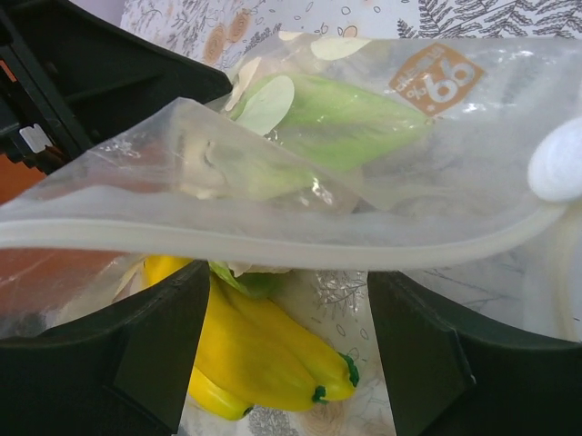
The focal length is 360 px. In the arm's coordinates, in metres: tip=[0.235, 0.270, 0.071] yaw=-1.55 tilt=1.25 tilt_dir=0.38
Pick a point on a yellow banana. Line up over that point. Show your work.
Yellow banana: pixel (332, 370)
Spot straight below the gripper: (370, 275)
Offset right in the image ≈ -0.008 m
Offset up in the image ≈ -0.045 m
Image right, in the arm's axes = (cos(yaw), sin(yaw)) = (cos(-1.55), sin(-1.55)) = (0.021, -1.000)
Image up, in the arm's axes = (-sin(yaw), cos(yaw)) = (1.000, 0.021)
Move = offset right × image right + offset up × image up = -0.008 × (0.021, -1.000) + (-0.045) × (1.000, 0.021) = (-0.045, 0.007) m
New position = tip + move = (0.235, 0.270) + (-0.045, 0.007) = (0.190, 0.277) m
Distance to move = √((-0.045)² + 0.007²) = 0.046 m
Lined up before moving (within 0.02 m)? 0.046 ≥ 0.02, so no
